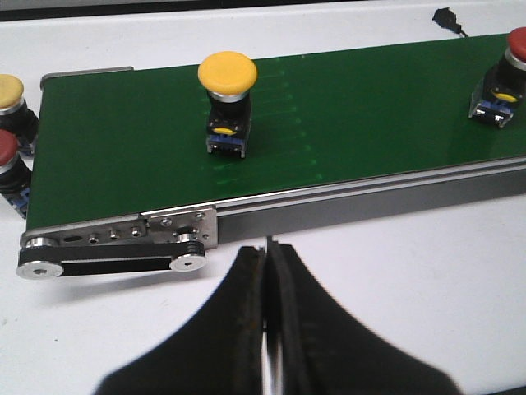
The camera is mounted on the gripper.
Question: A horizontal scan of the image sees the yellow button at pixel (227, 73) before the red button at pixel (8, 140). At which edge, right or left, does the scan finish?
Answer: left

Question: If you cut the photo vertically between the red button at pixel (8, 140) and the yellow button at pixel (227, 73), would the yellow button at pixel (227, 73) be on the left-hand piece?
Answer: no

